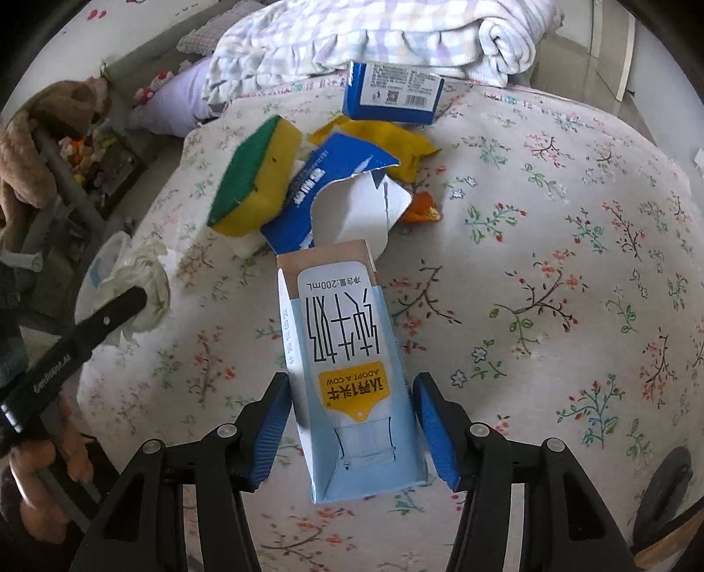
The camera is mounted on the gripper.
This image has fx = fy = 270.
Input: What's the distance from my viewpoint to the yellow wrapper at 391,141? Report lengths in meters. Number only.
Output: 0.200
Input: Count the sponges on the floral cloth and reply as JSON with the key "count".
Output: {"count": 1}
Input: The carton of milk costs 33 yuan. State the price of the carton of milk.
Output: 33 yuan
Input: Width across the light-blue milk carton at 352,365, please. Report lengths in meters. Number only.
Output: 0.047
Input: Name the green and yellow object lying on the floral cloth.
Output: It is a kitchen sponge with a green scouring side.
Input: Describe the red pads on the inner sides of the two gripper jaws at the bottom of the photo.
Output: The pads on the inner sides of the gripper jaws are blue, not red.
